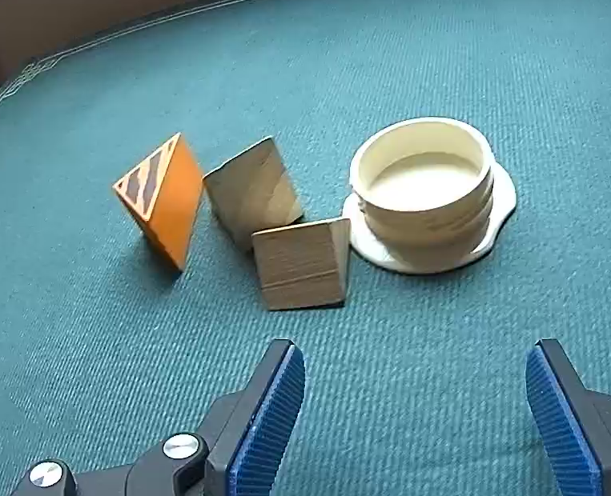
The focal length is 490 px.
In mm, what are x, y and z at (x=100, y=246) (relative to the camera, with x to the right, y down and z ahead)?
(-103, 0, 232)

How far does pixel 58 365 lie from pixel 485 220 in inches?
7.12

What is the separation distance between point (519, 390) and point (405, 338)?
39 millimetres

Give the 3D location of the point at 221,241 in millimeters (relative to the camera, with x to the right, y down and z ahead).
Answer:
(-35, -3, 204)

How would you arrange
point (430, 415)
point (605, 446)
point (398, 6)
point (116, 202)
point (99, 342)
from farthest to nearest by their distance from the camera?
point (398, 6) → point (116, 202) → point (99, 342) → point (430, 415) → point (605, 446)

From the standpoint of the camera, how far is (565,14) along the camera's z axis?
0.818 feet

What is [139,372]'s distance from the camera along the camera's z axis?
17.3cm

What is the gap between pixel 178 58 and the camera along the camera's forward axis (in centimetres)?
36.3

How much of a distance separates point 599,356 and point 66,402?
190 mm

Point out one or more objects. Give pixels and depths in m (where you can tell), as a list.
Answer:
- orange striped wedge (164, 199): 0.193 m
- cream threaded cap (426, 191)
- pale wooden wedge (254, 191): 0.175 m
- wooden block (304, 275): 0.165 m

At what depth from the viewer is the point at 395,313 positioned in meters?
0.155

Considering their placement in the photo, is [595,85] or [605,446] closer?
[605,446]

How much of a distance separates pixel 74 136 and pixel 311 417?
286 millimetres

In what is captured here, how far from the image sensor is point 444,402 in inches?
5.14

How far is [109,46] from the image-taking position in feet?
1.493

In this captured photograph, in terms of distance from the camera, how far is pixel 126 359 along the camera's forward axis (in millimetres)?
179

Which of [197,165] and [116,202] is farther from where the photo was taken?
[116,202]

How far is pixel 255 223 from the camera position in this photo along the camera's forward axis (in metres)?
0.184
